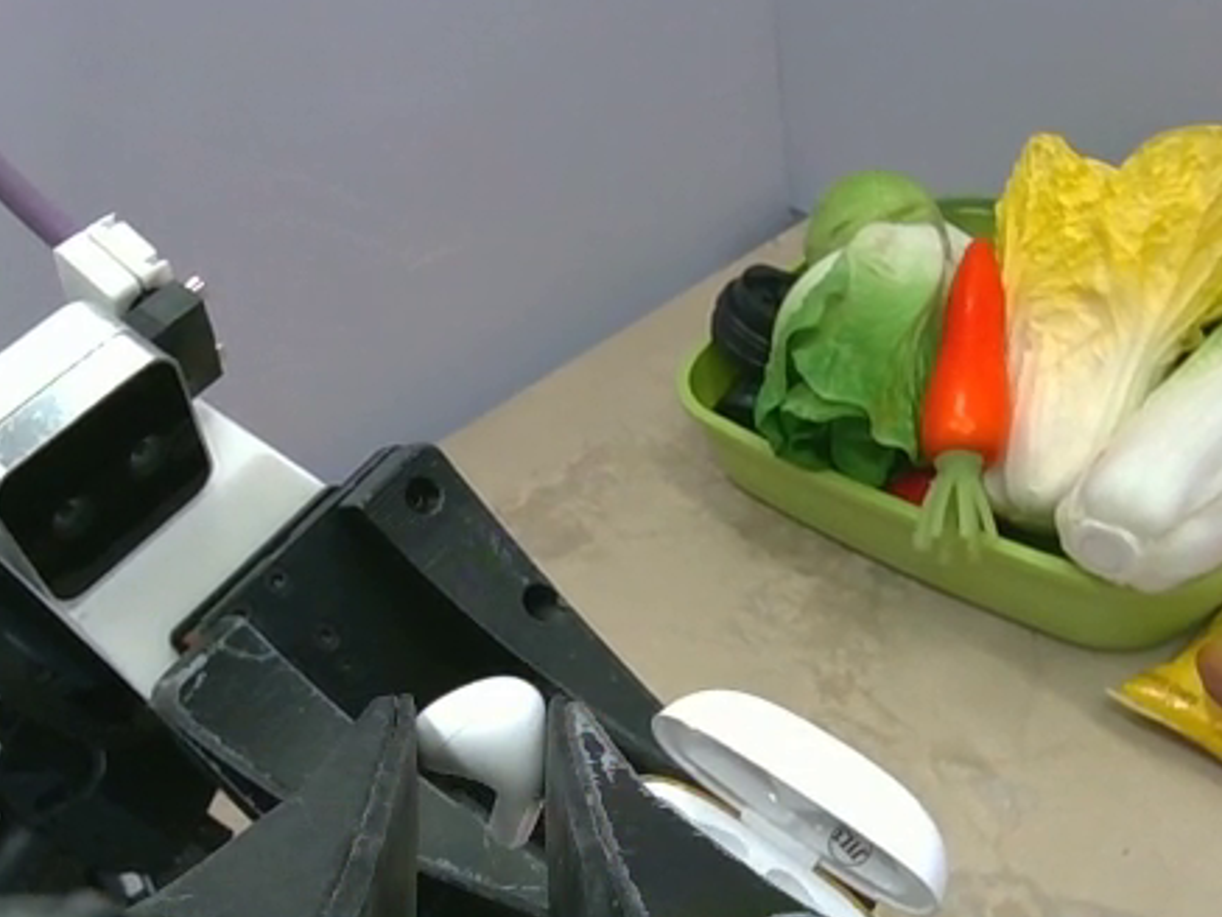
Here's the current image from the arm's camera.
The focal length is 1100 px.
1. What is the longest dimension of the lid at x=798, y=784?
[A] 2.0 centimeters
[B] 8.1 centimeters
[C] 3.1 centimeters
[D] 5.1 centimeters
D
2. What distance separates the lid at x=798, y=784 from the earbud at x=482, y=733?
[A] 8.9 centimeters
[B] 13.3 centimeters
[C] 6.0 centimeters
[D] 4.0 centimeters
C
